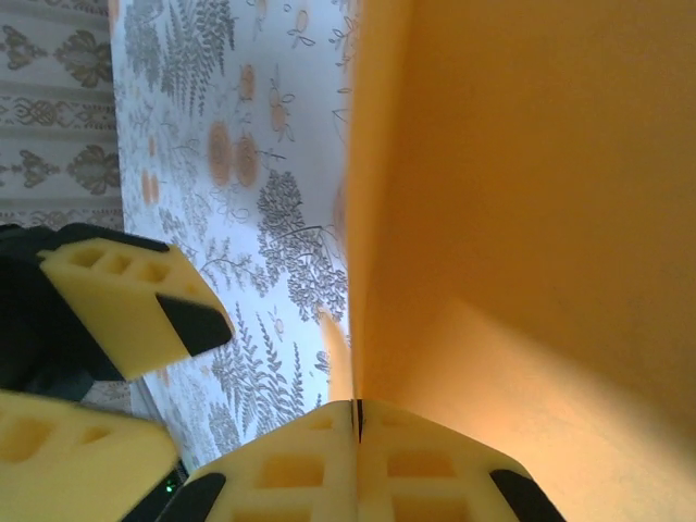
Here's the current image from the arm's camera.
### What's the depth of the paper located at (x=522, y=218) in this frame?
around 104 mm

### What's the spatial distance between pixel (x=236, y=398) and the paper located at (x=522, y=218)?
around 241 mm

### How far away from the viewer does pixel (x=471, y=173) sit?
around 115 mm

